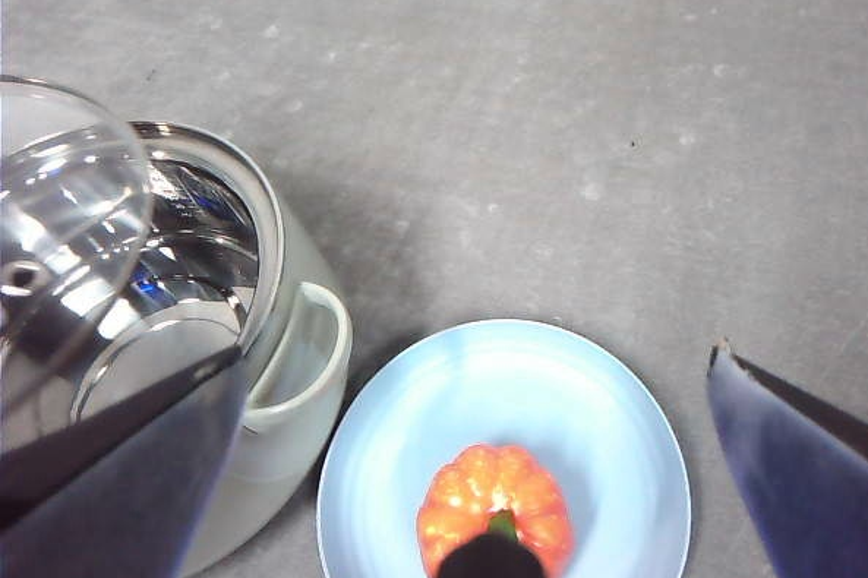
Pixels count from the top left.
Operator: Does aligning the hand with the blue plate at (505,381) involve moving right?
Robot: Yes
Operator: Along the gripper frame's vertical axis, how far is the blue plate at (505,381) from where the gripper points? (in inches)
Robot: down by 6.4
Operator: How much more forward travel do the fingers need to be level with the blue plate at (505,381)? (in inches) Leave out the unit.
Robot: 9.3
